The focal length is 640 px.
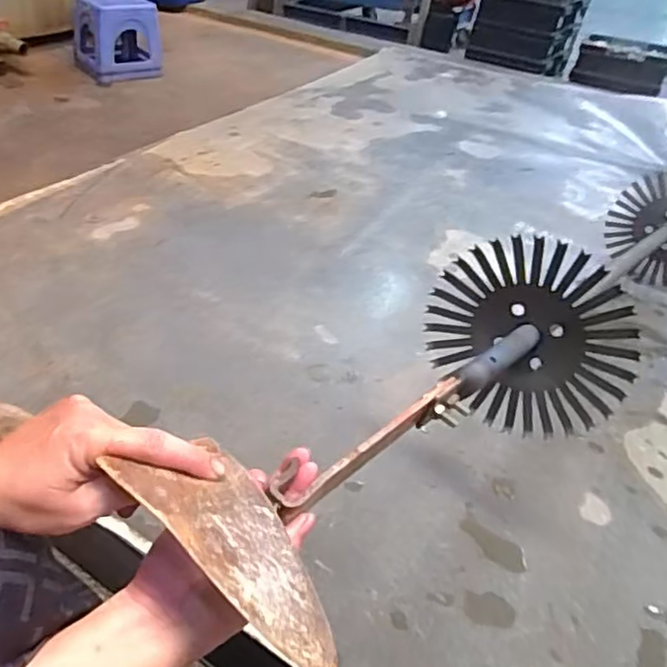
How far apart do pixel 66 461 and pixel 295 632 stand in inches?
5.74

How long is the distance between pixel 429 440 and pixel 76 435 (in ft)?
1.984

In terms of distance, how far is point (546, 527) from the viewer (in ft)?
2.642

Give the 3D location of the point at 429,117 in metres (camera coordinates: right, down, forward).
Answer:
(0.259, -0.644, 2.013)

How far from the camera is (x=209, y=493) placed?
13.37 inches

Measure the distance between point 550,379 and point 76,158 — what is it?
1.676 meters

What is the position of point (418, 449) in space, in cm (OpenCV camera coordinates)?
(10.0, 15.3, 85.1)

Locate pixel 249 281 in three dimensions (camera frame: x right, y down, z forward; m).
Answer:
(-0.160, -0.090, 1.123)

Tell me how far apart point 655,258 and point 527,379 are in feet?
2.418

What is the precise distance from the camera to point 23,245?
1082mm

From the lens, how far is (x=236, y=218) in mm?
1308

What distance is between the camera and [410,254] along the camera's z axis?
1305 mm

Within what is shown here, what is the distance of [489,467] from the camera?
854mm

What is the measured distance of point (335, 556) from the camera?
705 mm

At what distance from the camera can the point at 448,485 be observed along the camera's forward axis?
822mm

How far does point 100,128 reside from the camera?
2014 millimetres
